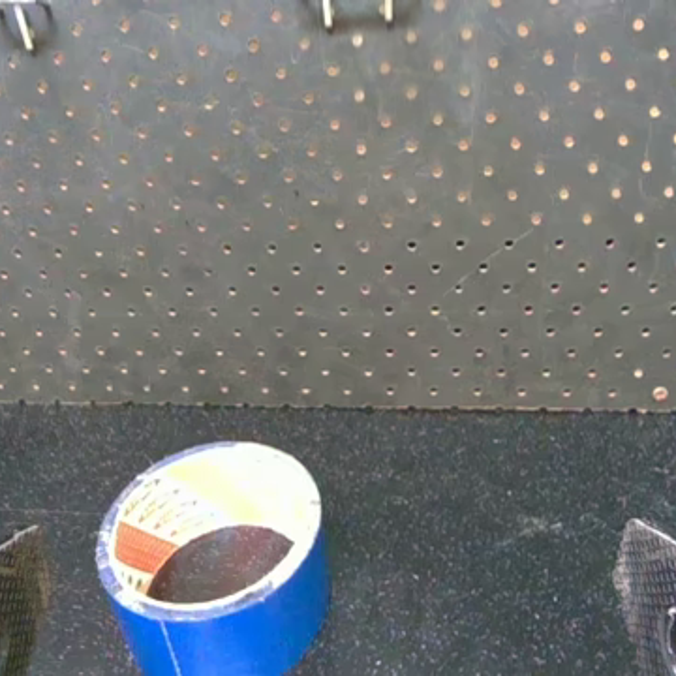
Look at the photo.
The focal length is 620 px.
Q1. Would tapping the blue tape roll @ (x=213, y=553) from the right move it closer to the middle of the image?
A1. No.

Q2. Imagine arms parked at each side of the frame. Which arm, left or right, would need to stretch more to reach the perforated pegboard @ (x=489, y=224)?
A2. Left.

